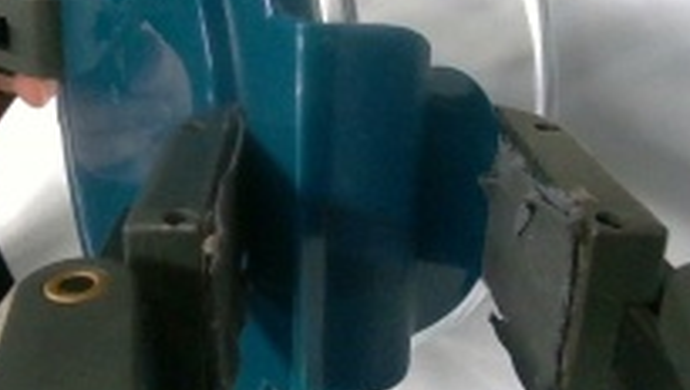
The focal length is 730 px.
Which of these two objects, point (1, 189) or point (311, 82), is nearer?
point (311, 82)

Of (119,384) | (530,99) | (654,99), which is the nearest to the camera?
(119,384)

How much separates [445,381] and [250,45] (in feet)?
0.503

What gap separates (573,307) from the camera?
0.076m

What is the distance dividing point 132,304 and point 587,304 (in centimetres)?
4.4

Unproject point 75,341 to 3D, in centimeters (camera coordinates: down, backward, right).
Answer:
(1.1, -5.7, -2.1)

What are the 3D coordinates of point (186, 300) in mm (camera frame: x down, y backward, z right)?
(10, -69, -15)

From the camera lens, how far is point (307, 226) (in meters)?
0.085

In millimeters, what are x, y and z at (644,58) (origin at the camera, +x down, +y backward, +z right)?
(-42, -226, 90)

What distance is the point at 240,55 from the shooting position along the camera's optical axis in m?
0.092

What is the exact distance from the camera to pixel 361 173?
0.280 feet

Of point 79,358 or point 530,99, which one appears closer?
point 79,358

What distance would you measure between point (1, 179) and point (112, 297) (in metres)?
0.479

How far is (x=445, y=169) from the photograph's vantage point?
0.316 ft

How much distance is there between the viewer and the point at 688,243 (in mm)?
194

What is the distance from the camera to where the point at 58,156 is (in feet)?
1.483

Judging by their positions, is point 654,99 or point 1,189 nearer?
point 654,99

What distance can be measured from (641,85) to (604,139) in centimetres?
2.0

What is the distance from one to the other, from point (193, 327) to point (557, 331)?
0.037 meters

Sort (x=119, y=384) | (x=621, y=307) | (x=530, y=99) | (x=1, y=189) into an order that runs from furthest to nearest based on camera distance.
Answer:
(x=1, y=189) > (x=530, y=99) > (x=621, y=307) > (x=119, y=384)

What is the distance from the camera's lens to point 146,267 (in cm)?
6.7

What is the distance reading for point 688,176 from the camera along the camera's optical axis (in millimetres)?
202
